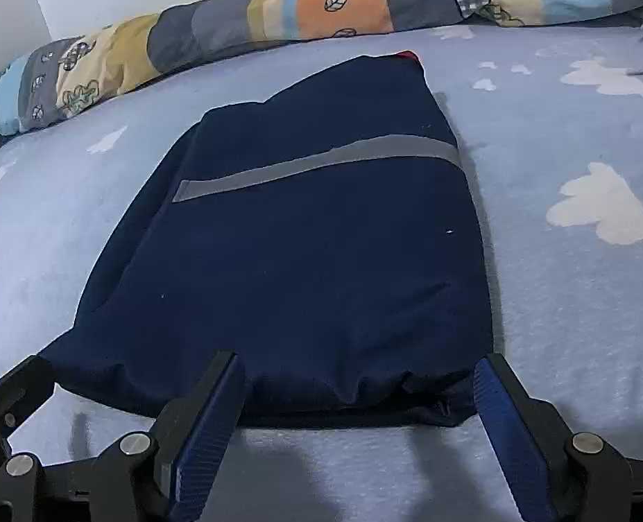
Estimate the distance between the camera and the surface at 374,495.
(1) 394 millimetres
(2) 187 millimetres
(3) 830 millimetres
2
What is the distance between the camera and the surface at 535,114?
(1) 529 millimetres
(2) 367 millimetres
2
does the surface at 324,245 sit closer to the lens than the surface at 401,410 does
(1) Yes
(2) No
2
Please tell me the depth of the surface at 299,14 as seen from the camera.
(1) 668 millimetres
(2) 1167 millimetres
1
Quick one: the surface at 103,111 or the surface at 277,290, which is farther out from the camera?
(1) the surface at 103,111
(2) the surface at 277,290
1
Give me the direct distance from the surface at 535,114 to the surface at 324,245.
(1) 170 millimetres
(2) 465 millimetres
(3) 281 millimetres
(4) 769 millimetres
3
